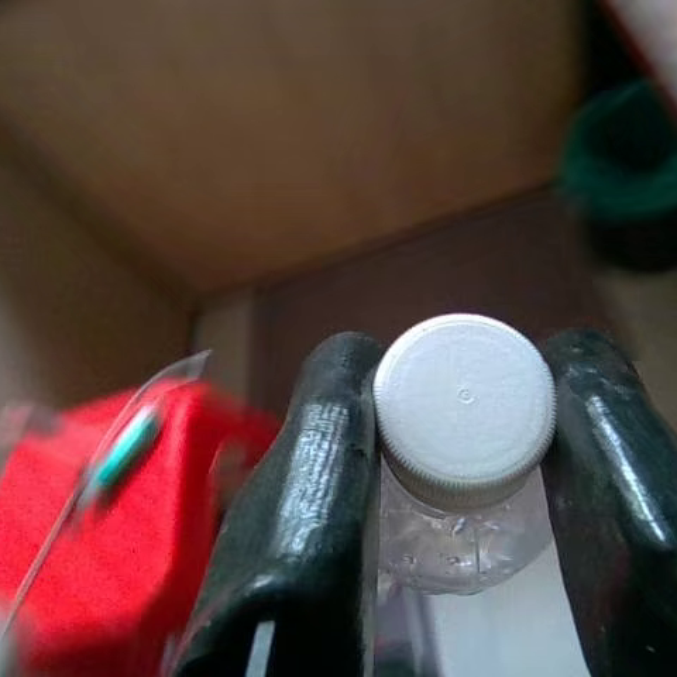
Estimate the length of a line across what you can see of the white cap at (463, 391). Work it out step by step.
Real span ≈ 2.8 cm
Edge pixels: (451, 315), (482, 505)
Span in pixels = √((482 - 451)² + (505 - 315)²) = 193 px
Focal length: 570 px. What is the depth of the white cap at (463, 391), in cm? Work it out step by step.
Depth = focal length · real span / span in pixels = 570 · 2.8 / 193 = 8.3 cm
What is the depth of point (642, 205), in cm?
92.6
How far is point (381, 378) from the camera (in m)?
0.085
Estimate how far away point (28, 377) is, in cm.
93.9
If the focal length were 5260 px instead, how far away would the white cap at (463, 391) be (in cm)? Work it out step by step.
Depth = focal length · real span / span in pixels = 5260 · 2.8 / 193 = 76.3 cm
